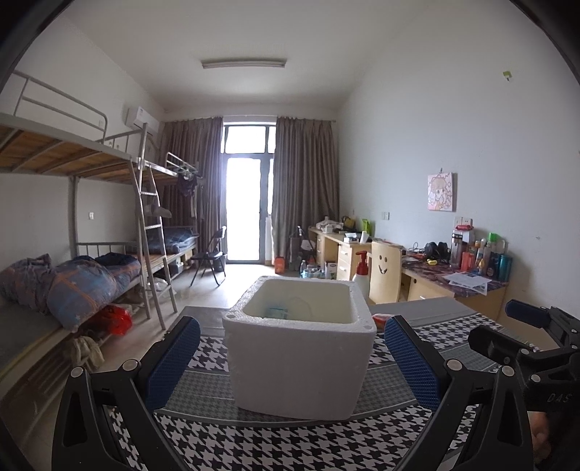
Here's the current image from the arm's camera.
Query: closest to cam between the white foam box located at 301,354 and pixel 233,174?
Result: white foam box located at 301,354
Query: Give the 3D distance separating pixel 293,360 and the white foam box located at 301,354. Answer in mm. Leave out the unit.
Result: 12
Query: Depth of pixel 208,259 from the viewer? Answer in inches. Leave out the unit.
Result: 116.3
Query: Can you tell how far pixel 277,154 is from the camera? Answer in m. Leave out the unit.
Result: 3.643
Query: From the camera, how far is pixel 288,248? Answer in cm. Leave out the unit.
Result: 388.6
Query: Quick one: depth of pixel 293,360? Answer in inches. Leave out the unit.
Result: 9.1
